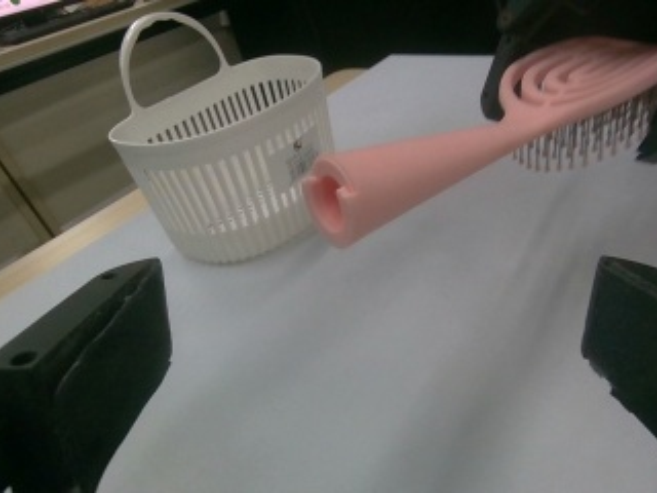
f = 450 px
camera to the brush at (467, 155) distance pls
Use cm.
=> The distance between the lens and the brush at (467, 155) is 15.3 cm.
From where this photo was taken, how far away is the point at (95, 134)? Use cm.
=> The point at (95, 134) lies at roughly 141.0 cm from the camera.
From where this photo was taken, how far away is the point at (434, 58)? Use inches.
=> The z-distance from the camera to the point at (434, 58) is 22.7 in.
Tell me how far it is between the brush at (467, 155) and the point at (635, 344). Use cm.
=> Between the brush at (467, 155) and the point at (635, 344), the distance is 8.9 cm.
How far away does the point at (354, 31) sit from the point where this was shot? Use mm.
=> From the viewpoint of this photo, the point at (354, 31) is 1261 mm away.
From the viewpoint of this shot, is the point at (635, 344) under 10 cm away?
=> yes
